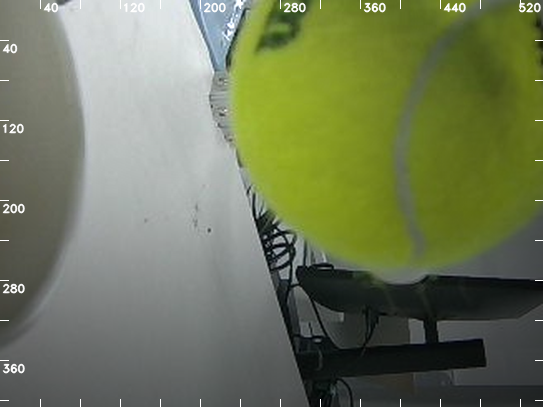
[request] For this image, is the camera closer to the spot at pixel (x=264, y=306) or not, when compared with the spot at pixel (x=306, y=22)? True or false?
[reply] false
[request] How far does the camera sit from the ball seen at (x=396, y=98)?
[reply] 102 millimeters
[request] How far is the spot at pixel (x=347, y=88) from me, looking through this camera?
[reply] 103 millimeters
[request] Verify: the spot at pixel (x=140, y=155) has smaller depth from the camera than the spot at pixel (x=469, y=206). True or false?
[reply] false
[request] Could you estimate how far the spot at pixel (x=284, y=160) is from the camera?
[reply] 113 millimeters
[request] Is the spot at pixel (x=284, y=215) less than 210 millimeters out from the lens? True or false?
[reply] true
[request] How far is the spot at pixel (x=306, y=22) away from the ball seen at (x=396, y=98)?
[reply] 16 millimeters
